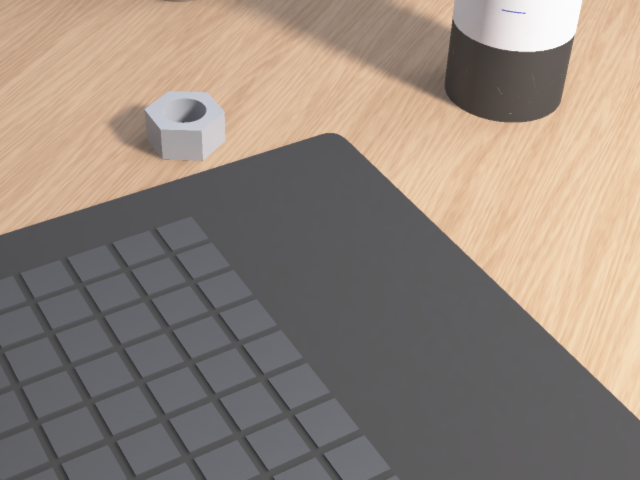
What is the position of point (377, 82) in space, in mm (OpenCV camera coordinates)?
(30, -81, 560)

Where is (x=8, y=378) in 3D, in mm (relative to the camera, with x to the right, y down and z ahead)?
(-109, 48, 381)

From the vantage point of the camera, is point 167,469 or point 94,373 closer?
point 167,469

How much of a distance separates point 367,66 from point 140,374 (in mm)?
250

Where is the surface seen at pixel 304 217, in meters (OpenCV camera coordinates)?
(-0.006, -0.009, 0.455)

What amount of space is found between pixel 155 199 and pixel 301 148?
7.3 centimetres

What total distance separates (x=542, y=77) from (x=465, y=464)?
23.1 centimetres

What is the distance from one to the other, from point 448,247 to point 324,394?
9.6cm

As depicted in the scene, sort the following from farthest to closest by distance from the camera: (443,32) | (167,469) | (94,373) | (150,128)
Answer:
1. (443,32)
2. (150,128)
3. (94,373)
4. (167,469)

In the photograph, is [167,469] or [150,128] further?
[150,128]

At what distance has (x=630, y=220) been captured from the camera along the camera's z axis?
18.87 inches

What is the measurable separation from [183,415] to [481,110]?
24.2 cm

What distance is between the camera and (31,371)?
1.254 feet

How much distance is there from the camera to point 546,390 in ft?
1.262

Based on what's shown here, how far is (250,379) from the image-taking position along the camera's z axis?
38.3 cm

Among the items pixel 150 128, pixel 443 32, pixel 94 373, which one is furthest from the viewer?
pixel 443 32

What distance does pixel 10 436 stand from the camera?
0.360 m

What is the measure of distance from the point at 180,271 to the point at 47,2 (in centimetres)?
25.8

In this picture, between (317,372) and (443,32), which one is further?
(443,32)

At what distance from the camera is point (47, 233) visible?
1.448 ft

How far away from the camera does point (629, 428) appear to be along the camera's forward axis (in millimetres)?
372

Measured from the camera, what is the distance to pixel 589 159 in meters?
0.514

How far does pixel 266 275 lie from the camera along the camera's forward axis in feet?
1.398
